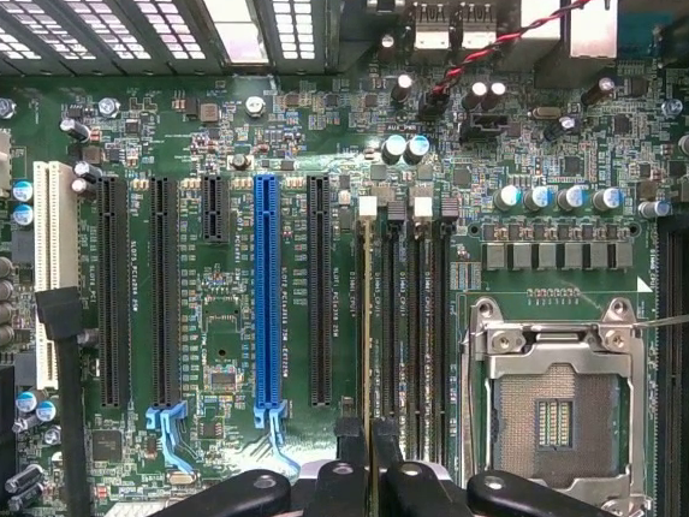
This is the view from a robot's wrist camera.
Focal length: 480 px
Judging by depth only, is the spot at pixel (x=619, y=505) nearer to the viewer than the spot at pixel (x=512, y=495)?
A. No
B. Yes
A
Judging by depth only, is the spot at pixel (x=22, y=17) nearer to the viewer than the spot at pixel (x=444, y=179)?
A. No
B. Yes
B
Any idea how far the spot at pixel (x=22, y=17) is from the spot at pixel (x=444, y=179)?
A. 32.7 centimeters
B. 15.5 centimeters
B
the depth at the spot at pixel (x=259, y=457)?
A. 18.9 centimeters
B. 10.8 centimeters
A
How far off is the spot at pixel (x=451, y=66) from whoever took this picture?
A. 12.0 centimeters
B. 19.1 centimeters
C. 7.5 centimeters
B
Need depth of the spot at pixel (x=253, y=54) from the camera.
A. 17.7 centimeters
B. 8.3 centimeters
C. 3.9 centimeters
A
Please give distance of the spot at pixel (x=512, y=495) from the spot at pixel (x=253, y=54).
A. 16.4 centimeters
B. 9.7 centimeters
A
If I drew a straight line from the spot at pixel (x=259, y=457) to the spot at pixel (x=451, y=66), how long would it be?
A. 10.8 centimeters
B. 6.6 centimeters
C. 4.0 centimeters
D. 17.5 centimeters
D
